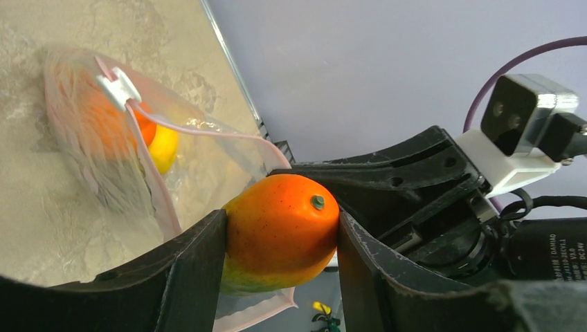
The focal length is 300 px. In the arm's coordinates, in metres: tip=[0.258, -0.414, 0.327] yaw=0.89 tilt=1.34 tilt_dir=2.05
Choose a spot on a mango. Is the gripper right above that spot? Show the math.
Mango: at (282, 227)
Spot straight below the gripper: (23, 229)
Gap right in the image ~ -0.018 m (measured in the arm's xy plane; from this camera angle, the point appears right of the landing spot)
Gap up in the image ~ -0.007 m
Image right, in the arm's axes = (cos(yaw), sin(yaw)) = (cos(0.89), sin(0.89)) = (0.629, 0.777)
Image up, in the arm's axes = (-sin(yaw), cos(yaw)) = (-0.777, 0.629)
Move = gap right * image right + gap up * image up = -0.018 * (0.629, 0.777) + (-0.007) * (-0.777, 0.629) = (-0.006, -0.018) m
New position = tip + move = (0.258, -0.414) + (-0.006, -0.018) = (0.252, -0.432) m
Length of the move = sqrt((-0.006)**2 + (-0.018)**2) = 0.019 m
Lined up (within 0.02 m)? 0.019 < 0.02, so yes
